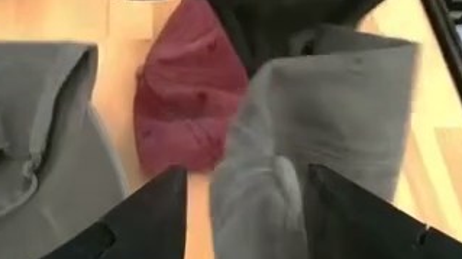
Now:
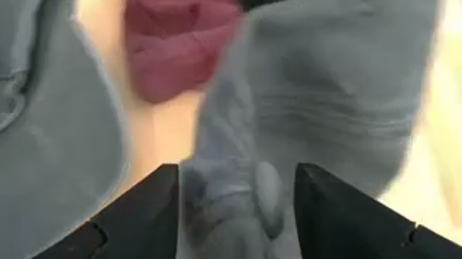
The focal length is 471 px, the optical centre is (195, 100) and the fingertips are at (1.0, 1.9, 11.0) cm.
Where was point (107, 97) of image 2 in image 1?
[117, 179]
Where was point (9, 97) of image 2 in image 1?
[25, 177]
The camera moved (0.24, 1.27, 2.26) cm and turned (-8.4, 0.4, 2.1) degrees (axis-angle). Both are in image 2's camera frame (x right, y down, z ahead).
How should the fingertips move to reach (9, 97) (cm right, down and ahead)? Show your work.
Same point in image 1: (25, 177)
Lens distortion: small
Without the rotation = (25, 177) rotated by (8.4, -0.4, -2.1) degrees = (25, 114)
Parallax in y = 114 − 97 = 17 px
Pixels from centre = 114 − 100 = 14 px
Depth = (focal length × move down − pixels from centre × move ahead) ÷ parallax = (471 × 1.27 − 14 × 2.26) ÷ 17 = (598.17 − 31.64) ÷ 17 = 566.53 ÷ 17 = 33.3 cm
Right of the camera = (x − centre x) × depth ÷ focal length = (9 − 195) × 33.3 ÷ 471 = -13.2 cm
Down from the camera = (y − centre y) × depth ÷ focal length = (97 − 100) × 33.3 ÷ 471 = -0.2 cm
Offset = (right, down, depth) − fingertips = (-13.2, -0.2, 33.3) − (1.0, 1.9, 11.0) = (-14.2, -2.1, 22.3) cm
Between the fingers? no
